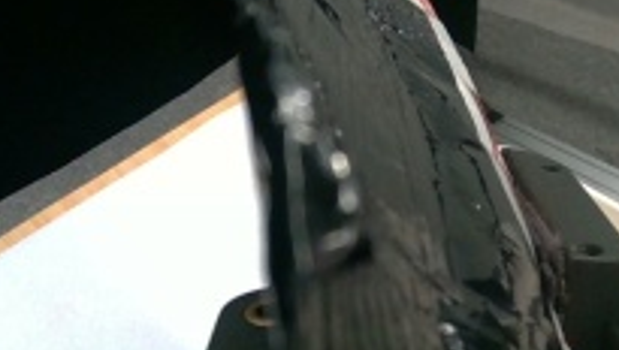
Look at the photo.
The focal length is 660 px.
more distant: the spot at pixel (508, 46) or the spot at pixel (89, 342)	the spot at pixel (508, 46)
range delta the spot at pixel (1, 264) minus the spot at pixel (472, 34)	-1.02 m
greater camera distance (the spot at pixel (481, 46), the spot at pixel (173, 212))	the spot at pixel (481, 46)
